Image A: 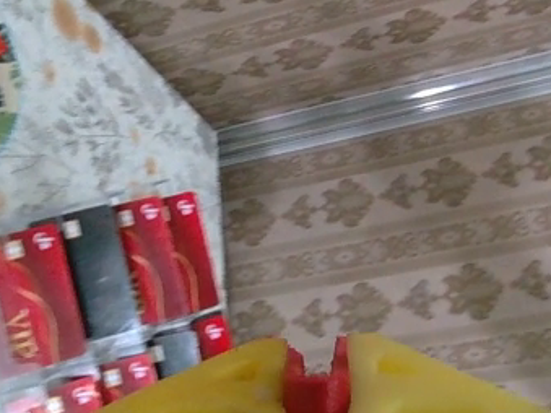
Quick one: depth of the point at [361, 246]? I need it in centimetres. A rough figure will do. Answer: Around 81 centimeters.
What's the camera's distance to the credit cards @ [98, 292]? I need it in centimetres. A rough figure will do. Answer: I'd say 43 centimeters.
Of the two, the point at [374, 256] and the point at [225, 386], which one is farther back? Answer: It would be the point at [374, 256].
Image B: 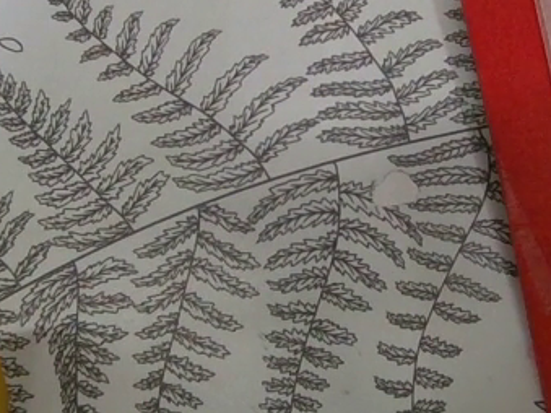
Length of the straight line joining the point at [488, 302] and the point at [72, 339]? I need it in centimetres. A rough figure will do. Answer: Somewhere around 7 centimeters.
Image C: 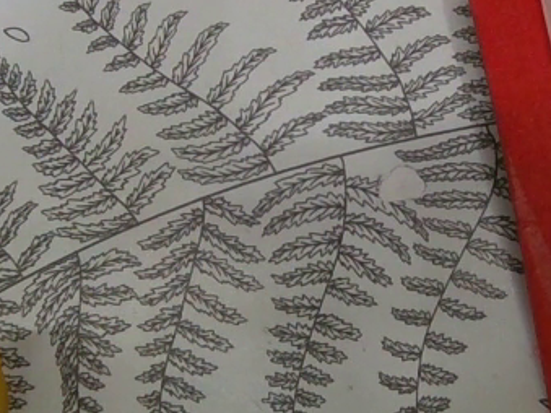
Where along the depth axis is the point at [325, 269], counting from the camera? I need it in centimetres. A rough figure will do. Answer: About 11 centimeters from the camera.
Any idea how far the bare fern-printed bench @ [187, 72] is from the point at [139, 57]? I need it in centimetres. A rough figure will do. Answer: I'd say 1 centimeter.
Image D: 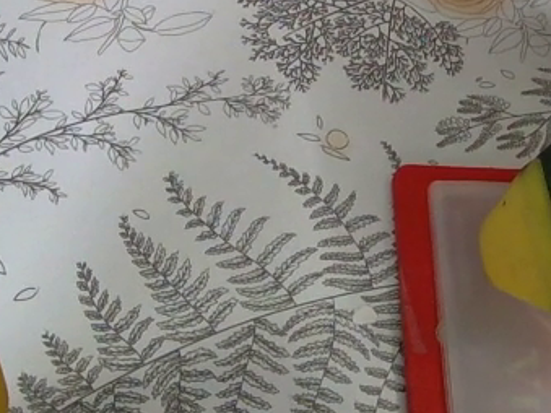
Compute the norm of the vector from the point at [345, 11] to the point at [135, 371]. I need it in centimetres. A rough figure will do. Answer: My estimate is 14 centimeters.
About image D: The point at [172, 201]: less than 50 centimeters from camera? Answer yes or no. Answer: Yes
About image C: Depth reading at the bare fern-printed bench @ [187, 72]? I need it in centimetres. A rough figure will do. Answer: Its depth is about 11 centimeters.
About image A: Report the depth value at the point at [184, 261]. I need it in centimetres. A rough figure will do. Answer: Maybe 46 centimeters.
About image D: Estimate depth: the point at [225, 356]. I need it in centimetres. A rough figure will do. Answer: The depth is 19 centimeters.
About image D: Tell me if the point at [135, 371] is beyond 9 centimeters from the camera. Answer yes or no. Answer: Yes
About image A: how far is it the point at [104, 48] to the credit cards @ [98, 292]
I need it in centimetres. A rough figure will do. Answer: 28 centimeters or so.
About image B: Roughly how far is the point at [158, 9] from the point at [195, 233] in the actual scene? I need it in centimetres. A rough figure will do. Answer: Roughly 4 centimeters in a straight line.
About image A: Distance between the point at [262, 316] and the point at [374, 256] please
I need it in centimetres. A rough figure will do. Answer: Looks like 16 centimeters.
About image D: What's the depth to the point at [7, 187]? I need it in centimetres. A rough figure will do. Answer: Somewhere near 20 centimeters.
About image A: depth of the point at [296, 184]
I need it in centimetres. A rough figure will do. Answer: Somewhere near 88 centimeters.
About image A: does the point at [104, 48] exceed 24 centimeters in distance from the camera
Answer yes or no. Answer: Yes
